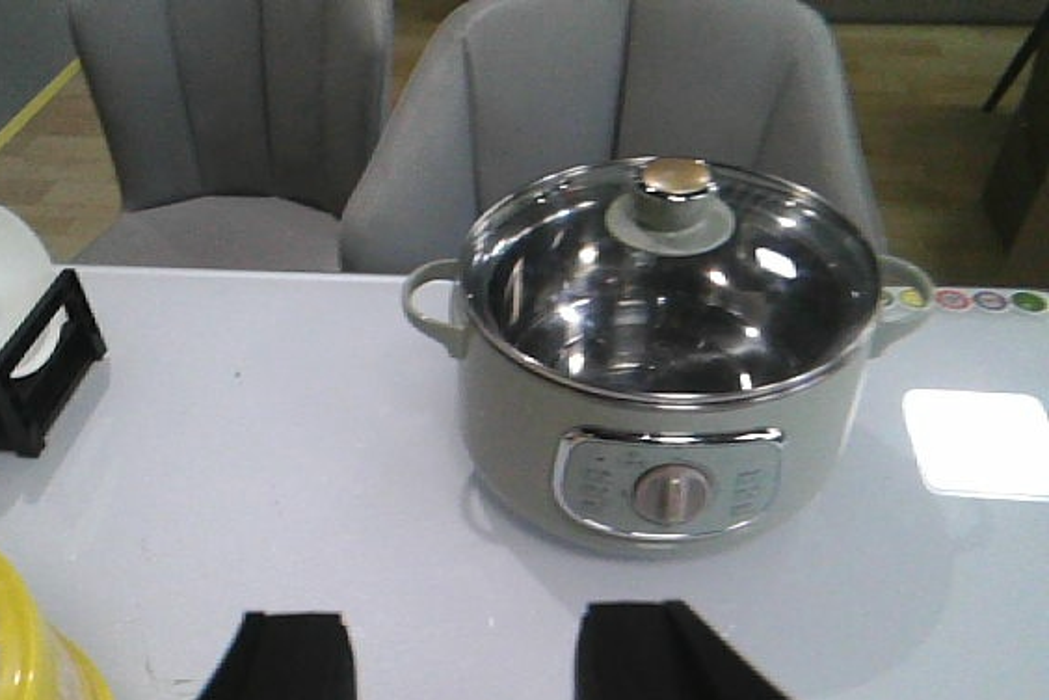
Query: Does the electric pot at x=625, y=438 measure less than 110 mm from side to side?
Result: No
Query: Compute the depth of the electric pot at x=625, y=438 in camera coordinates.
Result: About 47.2 cm from the camera.
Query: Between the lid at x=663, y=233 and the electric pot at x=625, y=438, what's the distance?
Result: The distance is about 12.2 cm.
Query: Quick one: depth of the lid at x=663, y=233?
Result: 51.0 cm from the camera.
